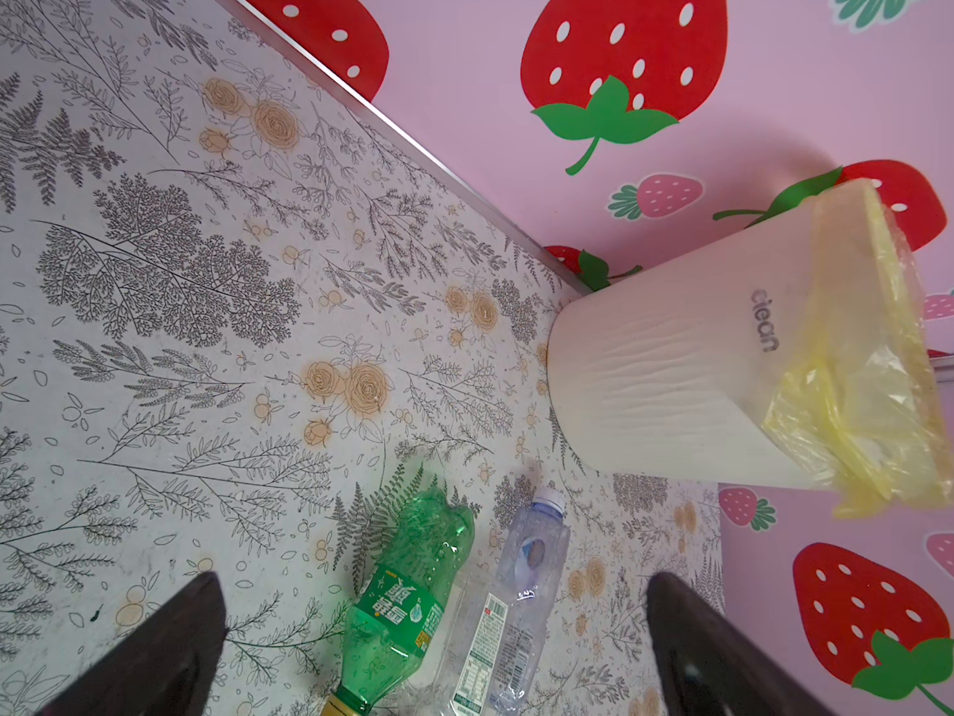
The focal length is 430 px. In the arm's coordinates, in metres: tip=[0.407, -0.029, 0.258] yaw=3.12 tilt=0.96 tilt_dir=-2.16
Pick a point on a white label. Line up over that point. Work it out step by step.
White label: at (480, 660)
Where the gripper would land: (201, 531)
Error right in the image ≈ 0.192 m
Error up in the image ≈ -0.092 m
Image right, in the arm's axes = (cos(yaw), sin(yaw)) = (cos(3.12), sin(3.12)) = (-1.000, 0.022)
Image up, in the arm's axes = (-sin(yaw), cos(yaw)) = (-0.022, -1.000)
Move = error right × image right + error up × image up = 0.192 × (-1.000, 0.022) + (-0.092) × (-0.022, -1.000) = (-0.190, 0.096) m
Target = tip + move = (0.407, -0.029) + (-0.190, 0.096) = (0.217, 0.067) m
Distance to move = √((-0.190)² + 0.096²) = 0.213 m
Already lined up (within 0.02 m)? 0.213 ≥ 0.02, so no
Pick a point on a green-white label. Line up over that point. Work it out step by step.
Green-white label: at (394, 598)
Where the gripper would land: (201, 531)
Error right in the image ≈ 0.117 m
Error up in the image ≈ -0.043 m
Image right, in the arm's axes = (cos(yaw), sin(yaw)) = (cos(3.12), sin(3.12)) = (-1.000, 0.022)
Image up, in the arm's axes = (-sin(yaw), cos(yaw)) = (-0.022, -1.000)
Move = error right × image right + error up × image up = 0.117 × (-1.000, 0.022) + (-0.043) × (-0.022, -1.000) = (-0.116, 0.046) m
Target = tip + move = (0.407, -0.029) + (-0.116, 0.046) = (0.291, 0.017) m
Distance to move = √((-0.116)² + 0.046²) = 0.125 m
Already lined up (within 0.02 m)? 0.125 ≥ 0.02, so no
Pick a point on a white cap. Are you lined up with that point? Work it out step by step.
White cap: at (550, 496)
Where the gripper would land: (201, 531)
Error right in the image ≈ 0.310 m
Error up in the image ≈ 0.017 m
Image right, in the arm's axes = (cos(yaw), sin(yaw)) = (cos(3.12), sin(3.12)) = (-1.000, 0.022)
Image up, in the arm's axes = (-sin(yaw), cos(yaw)) = (-0.022, -1.000)
Move = error right × image right + error up × image up = 0.310 × (-1.000, 0.022) + 0.017 × (-0.022, -1.000) = (-0.310, -0.010) m
Target = tip + move = (0.407, -0.029) + (-0.310, -0.010) = (0.097, -0.039) m
Distance to move = √((-0.310)² + (-0.010)²) = 0.310 m
Lined up (within 0.02 m)? 0.310 ≥ 0.02, so no
